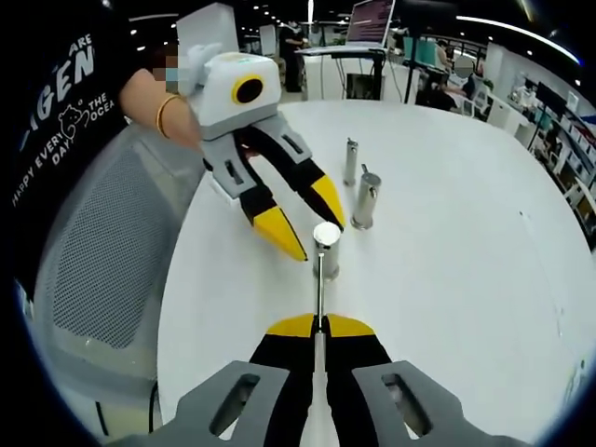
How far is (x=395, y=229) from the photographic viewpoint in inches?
8.41

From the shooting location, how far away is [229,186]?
0.450ft

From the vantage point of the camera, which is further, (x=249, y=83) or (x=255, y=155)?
(x=255, y=155)

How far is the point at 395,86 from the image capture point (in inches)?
58.51

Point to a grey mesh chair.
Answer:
[103,261]

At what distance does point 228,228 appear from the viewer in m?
0.229

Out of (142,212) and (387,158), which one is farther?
(387,158)

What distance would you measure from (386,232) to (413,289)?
7.2 cm

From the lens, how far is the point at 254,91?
0.118 meters

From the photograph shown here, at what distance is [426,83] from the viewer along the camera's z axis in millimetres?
1643

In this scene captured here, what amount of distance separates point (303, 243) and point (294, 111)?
0.397 meters

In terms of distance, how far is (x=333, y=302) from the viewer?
17.1 centimetres

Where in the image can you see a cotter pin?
(319,278)

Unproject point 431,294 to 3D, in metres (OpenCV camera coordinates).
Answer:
(0.122, 0.068, 0.164)

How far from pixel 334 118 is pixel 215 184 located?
0.367m

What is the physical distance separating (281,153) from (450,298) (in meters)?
0.221

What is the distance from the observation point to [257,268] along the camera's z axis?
0.195m

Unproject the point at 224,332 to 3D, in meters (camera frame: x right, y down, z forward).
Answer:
(-0.081, 0.100, 0.155)

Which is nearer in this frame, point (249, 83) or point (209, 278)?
point (249, 83)
